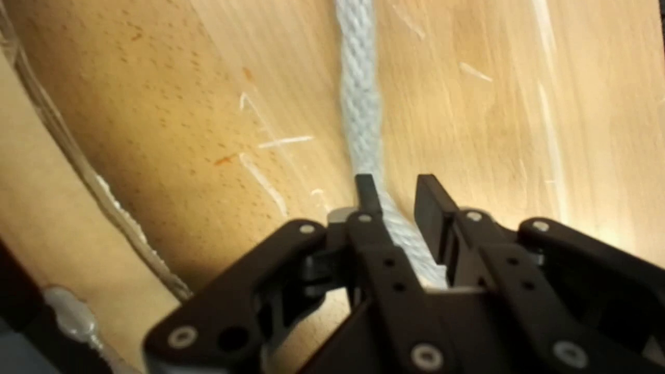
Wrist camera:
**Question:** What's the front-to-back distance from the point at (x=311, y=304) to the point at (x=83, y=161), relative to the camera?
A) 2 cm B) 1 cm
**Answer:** A)

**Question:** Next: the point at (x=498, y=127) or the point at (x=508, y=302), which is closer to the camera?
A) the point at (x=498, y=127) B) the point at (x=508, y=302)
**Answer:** B)

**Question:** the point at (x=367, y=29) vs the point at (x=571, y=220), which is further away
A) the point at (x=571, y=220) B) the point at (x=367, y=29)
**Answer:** A)

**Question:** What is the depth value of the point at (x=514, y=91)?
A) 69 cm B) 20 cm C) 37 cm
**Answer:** B)

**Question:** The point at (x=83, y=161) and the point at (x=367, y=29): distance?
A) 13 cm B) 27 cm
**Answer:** A)

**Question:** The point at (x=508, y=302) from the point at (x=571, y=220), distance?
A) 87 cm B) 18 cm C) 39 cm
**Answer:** B)

